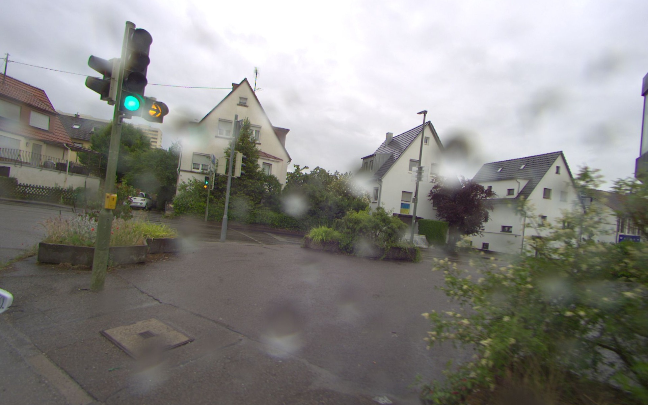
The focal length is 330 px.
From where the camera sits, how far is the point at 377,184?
3095cm

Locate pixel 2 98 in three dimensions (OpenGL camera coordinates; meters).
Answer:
(-23.36, 7.88, -24.08)

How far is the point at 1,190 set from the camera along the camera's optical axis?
824 inches

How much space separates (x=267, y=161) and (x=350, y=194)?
7369mm

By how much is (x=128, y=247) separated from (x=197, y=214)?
1762cm

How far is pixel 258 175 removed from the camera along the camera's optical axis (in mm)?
24193

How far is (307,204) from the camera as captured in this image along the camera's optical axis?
2488 cm

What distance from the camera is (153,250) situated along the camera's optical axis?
707 cm

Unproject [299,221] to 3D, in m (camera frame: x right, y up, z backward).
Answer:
(-1.94, -0.69, -24.66)

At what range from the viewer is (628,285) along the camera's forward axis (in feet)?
7.36

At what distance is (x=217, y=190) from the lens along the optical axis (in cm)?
2388

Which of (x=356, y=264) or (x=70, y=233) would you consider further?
(x=356, y=264)

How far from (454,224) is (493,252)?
40.1 ft

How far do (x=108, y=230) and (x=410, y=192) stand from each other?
28.5m

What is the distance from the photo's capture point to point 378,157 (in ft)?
106

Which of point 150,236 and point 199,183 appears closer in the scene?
point 150,236

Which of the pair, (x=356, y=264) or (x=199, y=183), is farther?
(x=199, y=183)

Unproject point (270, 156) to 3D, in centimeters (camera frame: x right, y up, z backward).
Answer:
(-449, 432, -2693)

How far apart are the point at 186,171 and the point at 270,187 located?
6.70 m

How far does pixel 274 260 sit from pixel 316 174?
102ft

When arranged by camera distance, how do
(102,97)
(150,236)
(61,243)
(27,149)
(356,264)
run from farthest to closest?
(27,149)
(356,264)
(150,236)
(61,243)
(102,97)

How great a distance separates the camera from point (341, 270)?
782 cm

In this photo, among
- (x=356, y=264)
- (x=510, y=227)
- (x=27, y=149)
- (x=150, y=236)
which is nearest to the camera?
(x=150, y=236)
